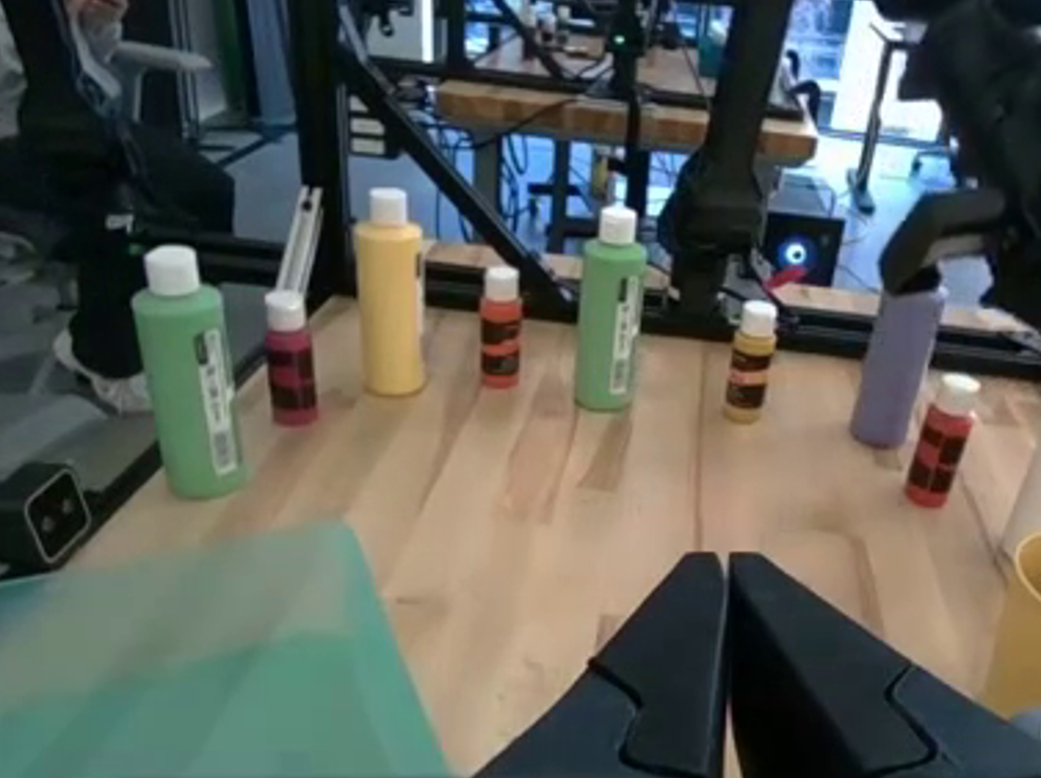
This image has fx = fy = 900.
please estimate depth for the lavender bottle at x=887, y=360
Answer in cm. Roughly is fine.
71 centimetres.

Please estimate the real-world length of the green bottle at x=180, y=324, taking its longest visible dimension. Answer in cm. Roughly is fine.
16 centimetres.

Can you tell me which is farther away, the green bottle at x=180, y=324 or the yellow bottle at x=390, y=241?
The yellow bottle.

